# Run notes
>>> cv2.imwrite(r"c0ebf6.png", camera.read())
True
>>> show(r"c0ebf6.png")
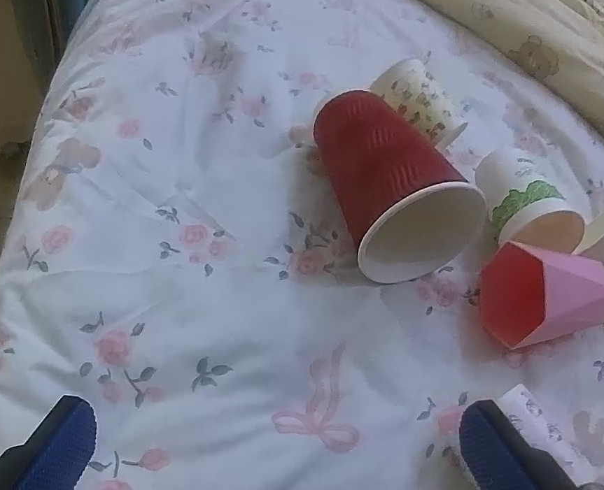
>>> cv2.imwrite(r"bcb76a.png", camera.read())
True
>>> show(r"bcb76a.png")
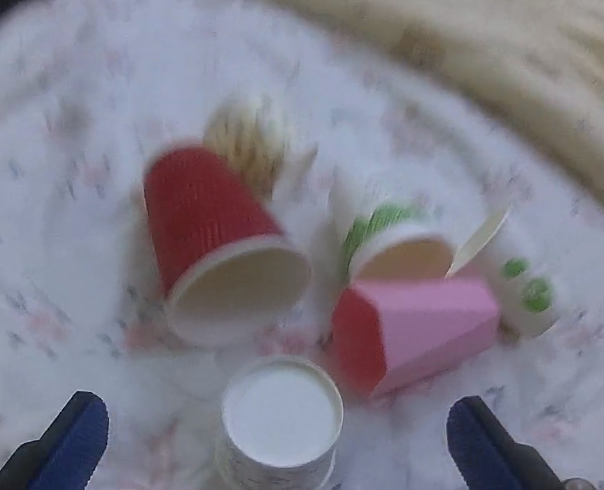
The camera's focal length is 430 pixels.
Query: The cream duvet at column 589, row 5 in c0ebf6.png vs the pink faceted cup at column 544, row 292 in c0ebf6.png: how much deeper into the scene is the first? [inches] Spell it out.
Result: Sixteen inches
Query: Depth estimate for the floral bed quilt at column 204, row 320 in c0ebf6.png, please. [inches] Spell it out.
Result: Nine inches
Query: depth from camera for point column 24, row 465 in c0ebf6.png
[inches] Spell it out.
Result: Three inches
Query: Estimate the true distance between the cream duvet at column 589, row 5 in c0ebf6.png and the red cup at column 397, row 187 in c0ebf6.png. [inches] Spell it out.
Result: Thirty-two inches
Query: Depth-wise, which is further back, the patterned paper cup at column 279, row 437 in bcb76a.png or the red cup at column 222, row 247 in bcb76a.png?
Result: The red cup
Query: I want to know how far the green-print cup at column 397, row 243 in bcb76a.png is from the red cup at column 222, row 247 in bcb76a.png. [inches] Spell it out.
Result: Four inches
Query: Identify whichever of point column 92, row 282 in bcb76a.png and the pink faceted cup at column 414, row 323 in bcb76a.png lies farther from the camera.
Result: Point column 92, row 282 in bcb76a.png
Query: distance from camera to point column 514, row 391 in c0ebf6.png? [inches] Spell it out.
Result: Eight inches
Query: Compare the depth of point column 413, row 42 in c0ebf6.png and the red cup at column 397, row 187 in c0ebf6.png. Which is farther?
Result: Point column 413, row 42 in c0ebf6.png
